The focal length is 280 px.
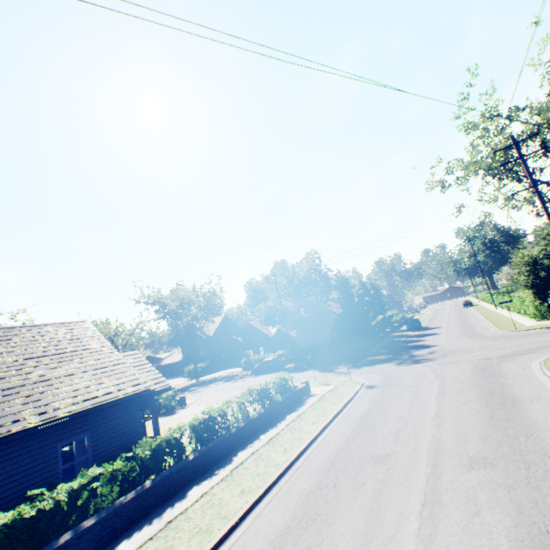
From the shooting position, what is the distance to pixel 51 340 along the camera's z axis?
44.2 ft

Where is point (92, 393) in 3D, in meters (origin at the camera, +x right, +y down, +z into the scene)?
(-7.51, 4.86, 11.31)

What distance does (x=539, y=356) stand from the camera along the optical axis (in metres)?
15.1

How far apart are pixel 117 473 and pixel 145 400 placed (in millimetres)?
4539

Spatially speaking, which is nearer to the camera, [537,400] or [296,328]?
[537,400]

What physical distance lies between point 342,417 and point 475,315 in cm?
3951

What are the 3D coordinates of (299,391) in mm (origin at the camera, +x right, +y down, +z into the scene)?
(1581, 7516, 17750)

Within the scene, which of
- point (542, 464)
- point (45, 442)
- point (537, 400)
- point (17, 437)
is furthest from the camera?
point (537, 400)

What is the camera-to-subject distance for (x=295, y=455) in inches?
400

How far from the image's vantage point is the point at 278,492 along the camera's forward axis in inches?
324

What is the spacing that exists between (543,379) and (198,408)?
72.2 feet

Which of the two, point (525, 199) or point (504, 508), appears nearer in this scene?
point (504, 508)

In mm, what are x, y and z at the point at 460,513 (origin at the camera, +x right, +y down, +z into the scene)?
(3949, 5085, 5863)

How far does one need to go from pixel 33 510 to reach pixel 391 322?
160ft

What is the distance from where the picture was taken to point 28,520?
22.9 ft

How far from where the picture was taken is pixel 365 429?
11164 millimetres

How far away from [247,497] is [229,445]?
4.09m

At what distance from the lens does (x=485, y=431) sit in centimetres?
880

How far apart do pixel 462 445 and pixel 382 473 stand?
2675mm

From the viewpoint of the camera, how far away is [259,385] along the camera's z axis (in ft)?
54.9

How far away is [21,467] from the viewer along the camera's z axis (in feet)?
29.0

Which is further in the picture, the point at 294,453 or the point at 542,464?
the point at 294,453

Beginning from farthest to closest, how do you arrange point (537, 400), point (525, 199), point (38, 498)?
point (525, 199) > point (537, 400) > point (38, 498)
